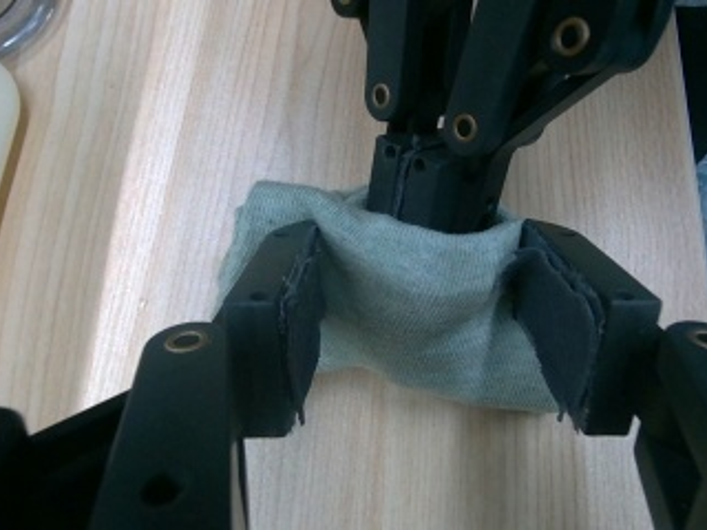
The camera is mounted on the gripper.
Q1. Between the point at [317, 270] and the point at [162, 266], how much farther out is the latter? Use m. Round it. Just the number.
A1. 0.06

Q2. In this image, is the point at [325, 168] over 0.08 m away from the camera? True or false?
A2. True

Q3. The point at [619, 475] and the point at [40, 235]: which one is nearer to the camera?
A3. point at [619, 475]

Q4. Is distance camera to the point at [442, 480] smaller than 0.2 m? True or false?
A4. True

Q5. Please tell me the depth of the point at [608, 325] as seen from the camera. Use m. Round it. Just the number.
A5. 0.07

